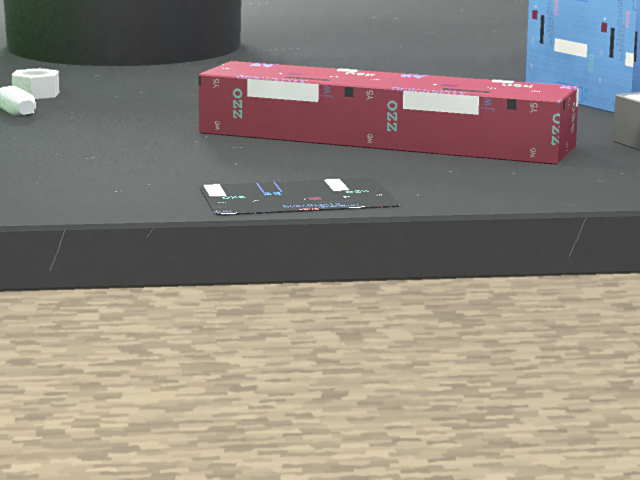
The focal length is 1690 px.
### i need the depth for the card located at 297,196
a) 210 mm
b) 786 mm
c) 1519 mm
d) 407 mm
b

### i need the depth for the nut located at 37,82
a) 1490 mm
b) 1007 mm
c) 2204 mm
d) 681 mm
b

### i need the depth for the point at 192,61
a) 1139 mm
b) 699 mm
a

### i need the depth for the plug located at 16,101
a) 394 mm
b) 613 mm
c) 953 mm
c

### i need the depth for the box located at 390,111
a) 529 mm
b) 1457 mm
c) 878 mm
c

